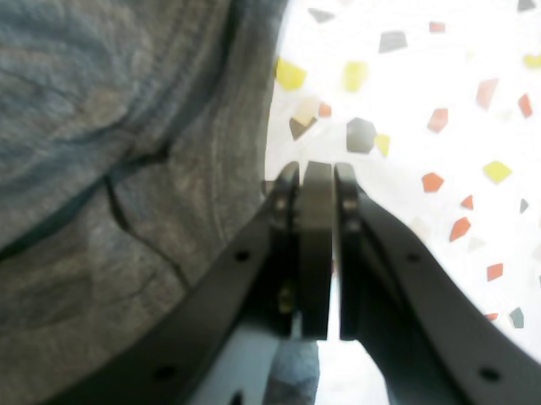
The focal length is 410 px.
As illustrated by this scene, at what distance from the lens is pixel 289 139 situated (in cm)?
15.9

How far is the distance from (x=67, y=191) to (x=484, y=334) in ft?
0.438

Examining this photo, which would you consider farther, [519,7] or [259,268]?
[519,7]

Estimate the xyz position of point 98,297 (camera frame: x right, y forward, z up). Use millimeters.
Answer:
(-58, 147, -33)

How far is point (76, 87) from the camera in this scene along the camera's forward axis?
0.467 ft

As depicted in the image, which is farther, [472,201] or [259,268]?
[472,201]

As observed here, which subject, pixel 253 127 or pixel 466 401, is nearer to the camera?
pixel 466 401

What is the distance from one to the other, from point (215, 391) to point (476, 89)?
0.508ft

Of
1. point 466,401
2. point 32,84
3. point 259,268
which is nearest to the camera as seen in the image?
point 466,401

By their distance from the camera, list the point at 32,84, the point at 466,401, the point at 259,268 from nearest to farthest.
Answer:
the point at 466,401 → the point at 259,268 → the point at 32,84

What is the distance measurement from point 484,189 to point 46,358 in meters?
0.178

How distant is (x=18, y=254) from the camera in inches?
5.77

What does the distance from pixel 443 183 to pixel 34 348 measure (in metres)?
0.163

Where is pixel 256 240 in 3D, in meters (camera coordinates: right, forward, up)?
(-0.003, 0.089, -0.008)

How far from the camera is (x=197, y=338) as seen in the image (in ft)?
0.214

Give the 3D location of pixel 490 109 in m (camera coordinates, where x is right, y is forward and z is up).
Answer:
(0.091, 0.161, 0.039)

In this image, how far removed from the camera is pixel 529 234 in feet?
0.542

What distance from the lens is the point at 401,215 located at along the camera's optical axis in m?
0.163

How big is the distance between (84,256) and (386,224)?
4.17 inches

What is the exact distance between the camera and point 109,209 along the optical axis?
148mm

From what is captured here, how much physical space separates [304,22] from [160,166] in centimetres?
7.5

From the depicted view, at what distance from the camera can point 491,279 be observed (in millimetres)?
166

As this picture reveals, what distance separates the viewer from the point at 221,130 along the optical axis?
0.481ft
